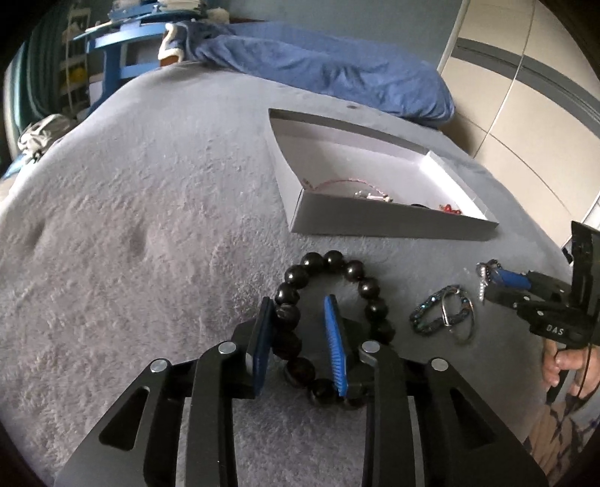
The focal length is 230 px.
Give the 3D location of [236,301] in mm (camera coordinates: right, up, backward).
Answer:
(-34, -29, -118)

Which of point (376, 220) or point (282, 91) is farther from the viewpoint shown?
point (282, 91)

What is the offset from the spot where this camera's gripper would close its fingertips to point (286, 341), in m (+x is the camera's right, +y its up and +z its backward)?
(-0.006, -0.008, 0.031)

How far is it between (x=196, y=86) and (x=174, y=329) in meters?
0.589

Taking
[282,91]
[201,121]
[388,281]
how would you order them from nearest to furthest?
[388,281] → [201,121] → [282,91]

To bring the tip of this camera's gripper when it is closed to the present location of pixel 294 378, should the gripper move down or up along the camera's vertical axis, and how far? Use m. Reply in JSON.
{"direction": "down", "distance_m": 0.024}

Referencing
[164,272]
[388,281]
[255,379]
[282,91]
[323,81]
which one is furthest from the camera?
[323,81]

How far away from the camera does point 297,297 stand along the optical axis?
12.3cm

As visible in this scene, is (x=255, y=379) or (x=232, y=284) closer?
(x=255, y=379)

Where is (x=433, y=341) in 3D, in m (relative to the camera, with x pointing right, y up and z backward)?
(0.089, -0.063, -0.127)

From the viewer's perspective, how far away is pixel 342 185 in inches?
8.93

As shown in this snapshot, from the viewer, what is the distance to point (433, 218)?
17.9 centimetres

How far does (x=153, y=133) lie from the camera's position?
0.221 m

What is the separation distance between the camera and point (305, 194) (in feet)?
0.442

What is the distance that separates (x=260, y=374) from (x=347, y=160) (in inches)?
10.51

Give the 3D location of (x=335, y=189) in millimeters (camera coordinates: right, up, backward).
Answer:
(34, 56, -216)

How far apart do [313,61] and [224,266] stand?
99.6 cm

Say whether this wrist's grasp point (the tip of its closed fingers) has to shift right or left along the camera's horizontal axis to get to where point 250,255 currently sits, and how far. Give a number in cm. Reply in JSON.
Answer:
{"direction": "left", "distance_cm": 3.1}

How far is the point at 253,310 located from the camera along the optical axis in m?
0.117

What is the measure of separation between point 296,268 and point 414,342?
8.9 cm

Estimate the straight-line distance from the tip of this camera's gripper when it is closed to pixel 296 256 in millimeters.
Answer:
36

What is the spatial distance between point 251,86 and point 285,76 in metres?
0.355

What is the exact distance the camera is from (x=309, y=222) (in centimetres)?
15.4

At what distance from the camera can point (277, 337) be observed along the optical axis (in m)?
0.101

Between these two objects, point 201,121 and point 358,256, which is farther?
point 201,121

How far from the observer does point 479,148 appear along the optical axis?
1144mm

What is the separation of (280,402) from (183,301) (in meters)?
0.070
